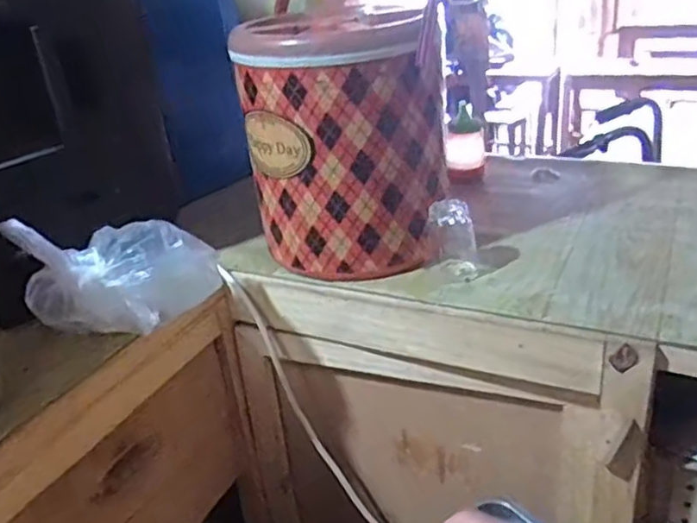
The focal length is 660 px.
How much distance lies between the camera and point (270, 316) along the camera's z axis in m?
0.961

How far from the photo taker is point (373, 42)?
78.4 cm

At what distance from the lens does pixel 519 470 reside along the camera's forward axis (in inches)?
35.37

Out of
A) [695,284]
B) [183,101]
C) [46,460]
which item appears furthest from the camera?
[183,101]

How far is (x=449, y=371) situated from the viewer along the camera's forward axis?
0.865 metres

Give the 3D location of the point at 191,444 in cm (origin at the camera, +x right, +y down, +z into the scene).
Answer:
(-23.2, 26.9, 98.4)

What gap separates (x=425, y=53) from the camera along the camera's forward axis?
807mm

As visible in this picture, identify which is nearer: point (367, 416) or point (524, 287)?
point (524, 287)

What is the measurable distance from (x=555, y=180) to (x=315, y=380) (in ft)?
1.750

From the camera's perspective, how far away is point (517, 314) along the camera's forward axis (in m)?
0.785

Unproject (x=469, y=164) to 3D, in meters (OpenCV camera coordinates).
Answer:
(0.222, -0.177, 1.205)

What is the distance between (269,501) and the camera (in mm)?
1117

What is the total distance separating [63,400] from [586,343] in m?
0.598

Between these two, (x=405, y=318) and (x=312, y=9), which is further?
(x=312, y=9)

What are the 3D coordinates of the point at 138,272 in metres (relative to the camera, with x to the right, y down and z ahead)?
(-0.242, 0.012, 0.770)

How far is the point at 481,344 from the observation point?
811 millimetres

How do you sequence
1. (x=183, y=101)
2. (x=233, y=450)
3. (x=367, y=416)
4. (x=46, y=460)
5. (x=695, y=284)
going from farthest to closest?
1. (x=183, y=101)
2. (x=233, y=450)
3. (x=367, y=416)
4. (x=695, y=284)
5. (x=46, y=460)

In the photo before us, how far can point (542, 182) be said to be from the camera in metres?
1.121

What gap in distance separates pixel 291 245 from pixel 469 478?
0.418m

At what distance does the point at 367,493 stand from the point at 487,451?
0.800 feet

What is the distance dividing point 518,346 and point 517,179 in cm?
45.1

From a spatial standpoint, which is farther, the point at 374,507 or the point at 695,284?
the point at 374,507

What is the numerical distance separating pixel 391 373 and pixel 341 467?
217 mm
